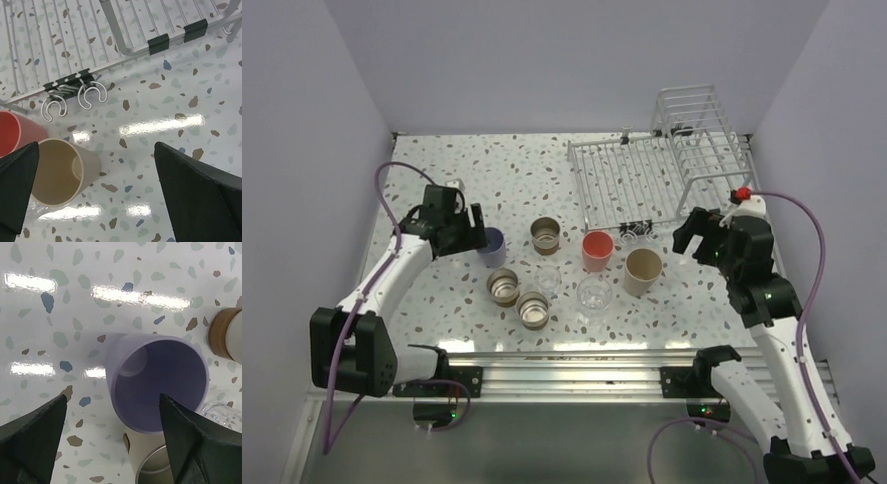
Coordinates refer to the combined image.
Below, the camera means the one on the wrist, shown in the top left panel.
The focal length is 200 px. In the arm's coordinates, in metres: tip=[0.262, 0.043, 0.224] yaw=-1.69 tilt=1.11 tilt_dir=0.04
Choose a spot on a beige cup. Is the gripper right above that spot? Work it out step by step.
Beige cup: at (58, 171)
Going straight down, the gripper lands at: (135, 157)
Offset right in the image ~ -0.121 m
Offset up in the image ~ -0.023 m
Image right, in the arm's axes = (cos(yaw), sin(yaw)) = (cos(-1.69), sin(-1.69)) = (-0.119, -0.993)
Image up, in the arm's axes = (-sin(yaw), cos(yaw)) = (0.993, -0.119)
Move = offset right * image right + offset up * image up = -0.121 * (-0.119, -0.993) + (-0.023) * (0.993, -0.119) = (-0.008, 0.123) m
New position = tip + move = (0.262, 0.043) + (-0.008, 0.123) = (0.254, 0.166) m
Distance to move = sqrt((-0.008)**2 + 0.123**2) = 0.123 m
Lined up (within 0.02 m)? 0.123 >= 0.02, so no
